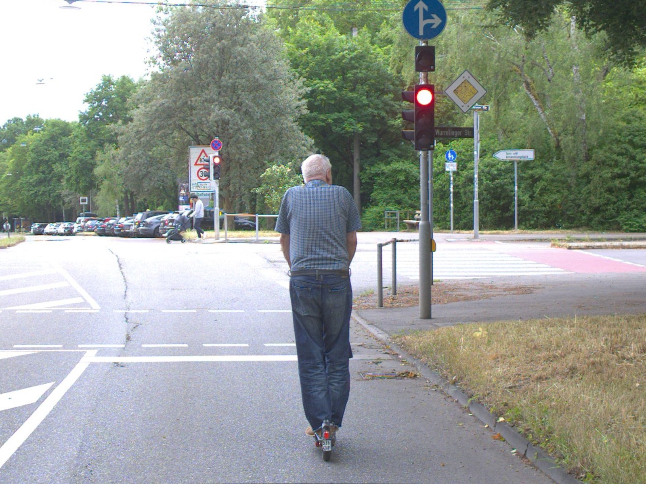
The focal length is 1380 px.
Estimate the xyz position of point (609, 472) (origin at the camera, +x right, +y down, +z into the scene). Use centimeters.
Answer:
(146, 117, 709)

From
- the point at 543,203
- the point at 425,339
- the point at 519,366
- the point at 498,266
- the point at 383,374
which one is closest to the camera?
the point at 519,366

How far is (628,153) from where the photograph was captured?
1906 inches

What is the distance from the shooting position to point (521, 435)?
917 centimetres

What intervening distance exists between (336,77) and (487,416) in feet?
189

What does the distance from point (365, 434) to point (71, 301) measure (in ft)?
42.8

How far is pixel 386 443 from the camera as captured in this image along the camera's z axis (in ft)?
30.8

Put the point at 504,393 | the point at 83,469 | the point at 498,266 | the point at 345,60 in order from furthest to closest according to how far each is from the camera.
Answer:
the point at 345,60 → the point at 498,266 → the point at 504,393 → the point at 83,469

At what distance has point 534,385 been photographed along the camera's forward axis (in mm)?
10573

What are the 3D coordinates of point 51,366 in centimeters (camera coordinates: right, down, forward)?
(-266, 122, 1354)

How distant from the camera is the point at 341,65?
67.2 metres

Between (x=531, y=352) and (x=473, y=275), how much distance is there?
56.7 feet

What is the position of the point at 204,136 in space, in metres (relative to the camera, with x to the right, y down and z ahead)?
(-5.52, -4.87, 64.37)

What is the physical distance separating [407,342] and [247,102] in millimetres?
45238

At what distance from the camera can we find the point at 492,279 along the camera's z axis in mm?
27947

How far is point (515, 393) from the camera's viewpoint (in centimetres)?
1035

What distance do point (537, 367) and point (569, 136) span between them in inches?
1582

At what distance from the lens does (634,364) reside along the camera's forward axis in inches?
427

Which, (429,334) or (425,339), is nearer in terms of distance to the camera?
(425,339)

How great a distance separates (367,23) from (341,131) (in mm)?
9133

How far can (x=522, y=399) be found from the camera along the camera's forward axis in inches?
394

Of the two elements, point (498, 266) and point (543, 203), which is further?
point (543, 203)
